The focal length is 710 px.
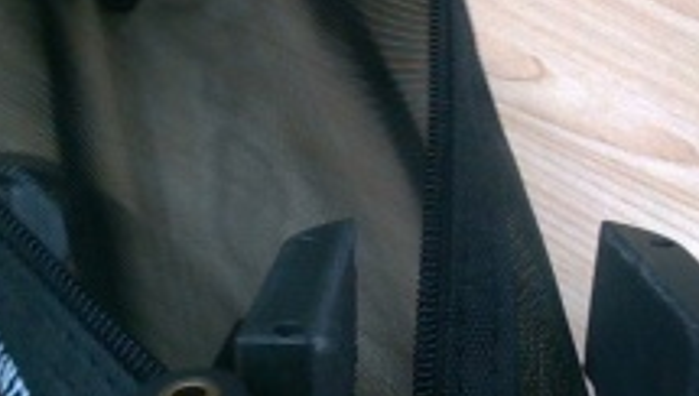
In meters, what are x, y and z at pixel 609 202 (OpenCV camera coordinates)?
(0.068, 0.001, 0.181)

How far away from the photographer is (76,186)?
18.3 cm

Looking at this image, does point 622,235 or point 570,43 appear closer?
point 622,235

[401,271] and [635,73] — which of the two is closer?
[401,271]

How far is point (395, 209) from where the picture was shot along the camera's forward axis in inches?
7.09

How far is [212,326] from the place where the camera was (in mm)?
165

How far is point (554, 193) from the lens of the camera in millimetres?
183

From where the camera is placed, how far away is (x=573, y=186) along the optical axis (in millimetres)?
185

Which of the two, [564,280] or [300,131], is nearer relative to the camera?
[564,280]

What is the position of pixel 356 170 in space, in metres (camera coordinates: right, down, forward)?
(0.002, -0.007, 0.187)

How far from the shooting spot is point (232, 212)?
0.597ft

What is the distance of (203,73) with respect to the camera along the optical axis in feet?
0.672

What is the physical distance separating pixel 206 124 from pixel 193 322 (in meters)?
0.057

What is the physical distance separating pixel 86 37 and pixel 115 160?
39 mm

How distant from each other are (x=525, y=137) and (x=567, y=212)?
2.6 centimetres

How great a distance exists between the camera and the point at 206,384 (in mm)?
70

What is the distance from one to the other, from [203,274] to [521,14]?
0.415ft

